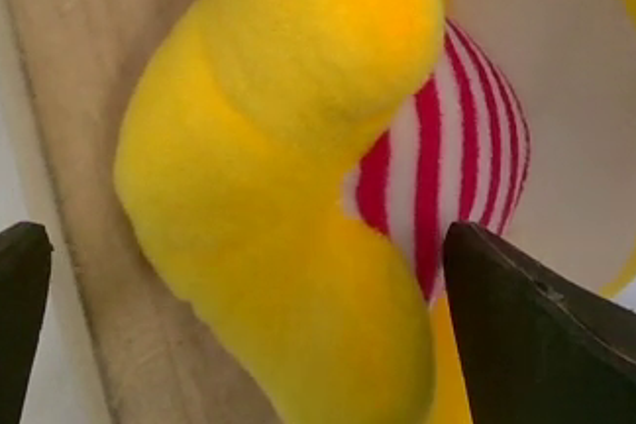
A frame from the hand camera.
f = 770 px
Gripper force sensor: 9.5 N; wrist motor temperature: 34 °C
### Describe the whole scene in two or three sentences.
A soft, curved yellow plush object fills the middle of the view, with a rounded red-and-white striped piece beside it on the right. Two dark gripper fingers reach in from the left and right edges. Behind them are a tan, wood-like surface and some pale areas.

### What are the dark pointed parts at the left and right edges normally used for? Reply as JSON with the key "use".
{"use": "gripping and picking up objects"}

### How far does the point at (295, 106) sit to either side of the jaws?
Right 9 millimetres

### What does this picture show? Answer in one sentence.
It shows a close-up of a yellow plush item next to a red-and-white striped piece, seen between two dark gripper fingers.

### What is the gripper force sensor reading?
The gripper force sensor reads 9.5 N.

